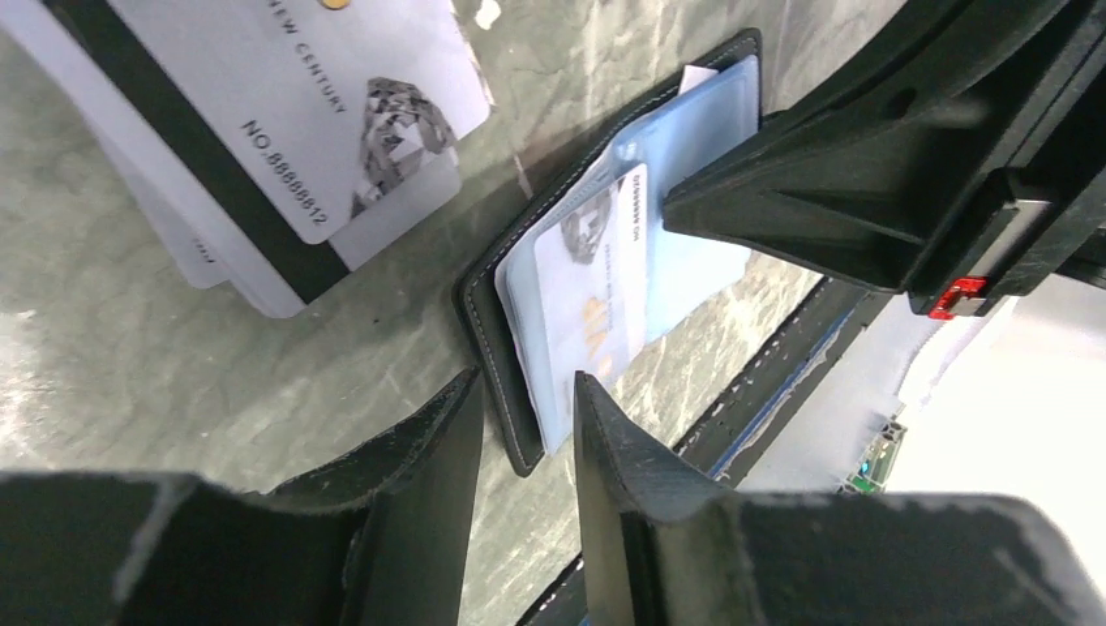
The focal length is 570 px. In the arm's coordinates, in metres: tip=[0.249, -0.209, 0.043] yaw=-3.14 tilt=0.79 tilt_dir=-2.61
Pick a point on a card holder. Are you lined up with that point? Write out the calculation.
Card holder: at (478, 299)
Going straight down, the gripper lands at: (458, 331)
Offset right in the picture ≈ 0.005 m
Offset up in the picture ≈ 0.012 m
Picture right, in the arm's axes = (cos(yaw), sin(yaw)) = (cos(-3.14), sin(-3.14)) = (-1.000, -0.002)
Picture up, in the arm's axes = (-sin(yaw), cos(yaw)) = (0.002, -1.000)
Move = offset right × picture right + offset up × picture up = 0.005 × (-1.000, -0.002) + 0.012 × (0.002, -1.000) = (-0.005, -0.012) m
Goal = tip + move = (0.249, -0.209) + (-0.005, -0.012) = (0.244, -0.221) m
Length of the move = √((-0.005)² + (-0.012)²) = 0.013 m
Lined up (within 0.02 m)? 0.013 < 0.02, so yes
